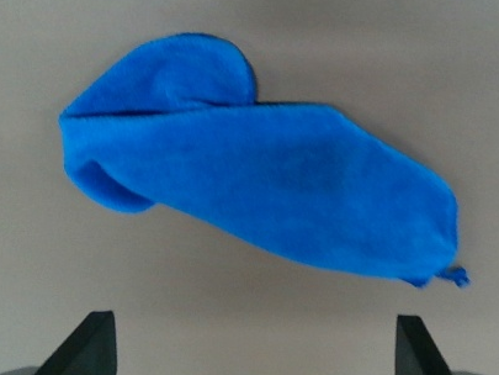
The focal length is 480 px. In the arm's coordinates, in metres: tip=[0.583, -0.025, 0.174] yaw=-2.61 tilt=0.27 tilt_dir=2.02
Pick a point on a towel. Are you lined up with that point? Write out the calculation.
Towel: at (171, 130)
Spot straight below the gripper: (277, 152)
Error right in the picture ~ -0.066 m
Error up in the picture ~ 0.018 m
Picture right, in the arm's axes = (cos(yaw), sin(yaw)) = (cos(-2.61), sin(-2.61)) = (-0.862, -0.507)
Picture up, in the arm's axes = (-sin(yaw), cos(yaw)) = (0.507, -0.862)
Move = error right * picture right + error up * picture up = -0.066 * (-0.862, -0.507) + 0.018 * (0.507, -0.862) = (0.066, 0.018) m
Goal = tip + move = (0.583, -0.025) + (0.066, 0.018) = (0.649, -0.007) m
Distance to move = sqrt(0.066**2 + 0.018**2) = 0.068 m
Lined up (within 0.02 m)? 0.068 >= 0.02, so no
